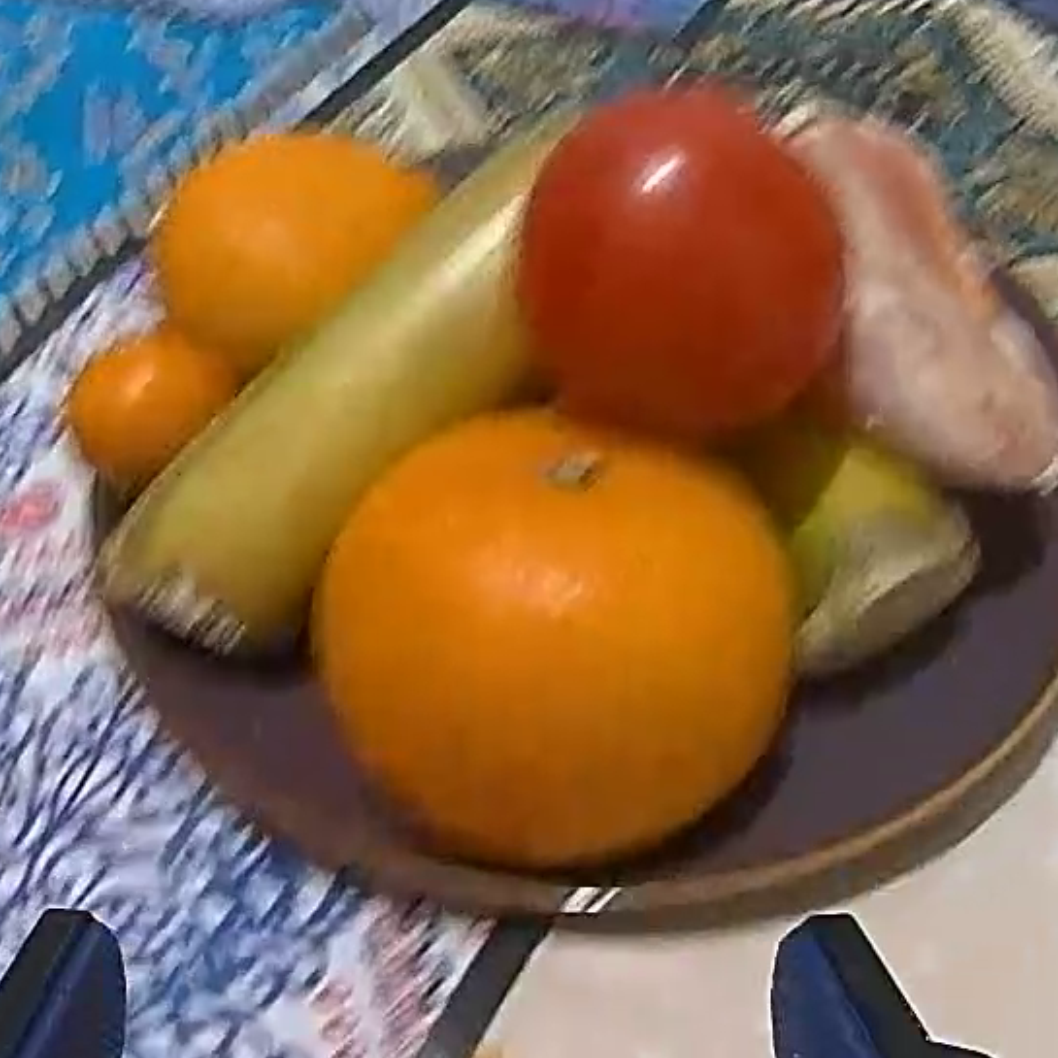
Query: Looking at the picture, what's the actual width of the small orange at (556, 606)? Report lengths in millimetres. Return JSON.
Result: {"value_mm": 65}
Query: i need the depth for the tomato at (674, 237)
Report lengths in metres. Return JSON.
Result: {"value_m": 0.142}
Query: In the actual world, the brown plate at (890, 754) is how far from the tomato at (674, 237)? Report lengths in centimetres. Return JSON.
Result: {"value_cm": 8.4}
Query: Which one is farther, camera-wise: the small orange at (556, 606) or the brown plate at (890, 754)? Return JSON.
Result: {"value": "brown plate"}
